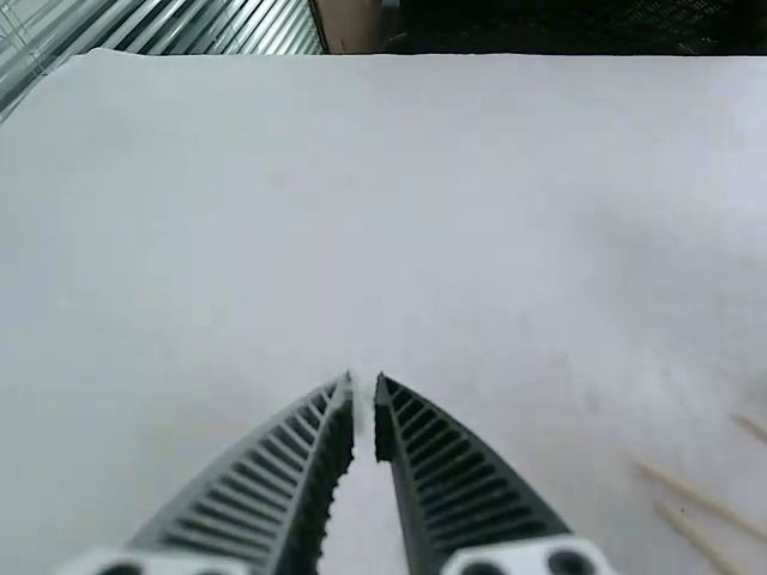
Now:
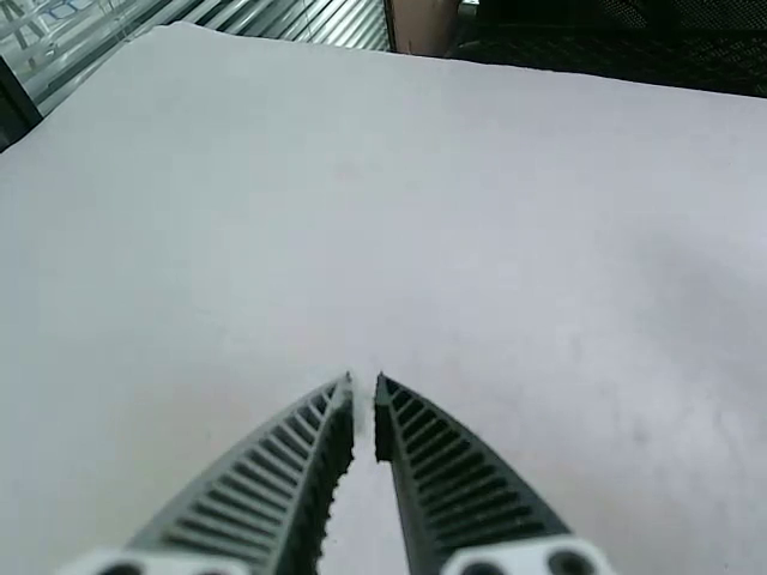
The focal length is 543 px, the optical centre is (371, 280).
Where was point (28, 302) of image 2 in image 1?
out of view
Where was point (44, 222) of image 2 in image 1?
out of view
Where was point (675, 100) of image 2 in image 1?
[595, 69]
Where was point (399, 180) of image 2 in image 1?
[335, 182]
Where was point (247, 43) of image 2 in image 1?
[169, 63]
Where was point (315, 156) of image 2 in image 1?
[249, 168]
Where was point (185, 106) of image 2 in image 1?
[112, 133]
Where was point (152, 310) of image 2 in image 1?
[99, 347]
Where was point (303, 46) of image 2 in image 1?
[228, 58]
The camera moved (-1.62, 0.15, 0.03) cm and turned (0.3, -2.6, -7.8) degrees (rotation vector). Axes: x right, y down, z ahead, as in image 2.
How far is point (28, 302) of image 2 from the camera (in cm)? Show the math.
In image 1: out of view, so can't triangulate
Depth: about 31.2 cm
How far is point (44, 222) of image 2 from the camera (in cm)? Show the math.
In image 1: out of view, so can't triangulate
Depth: about 35.0 cm
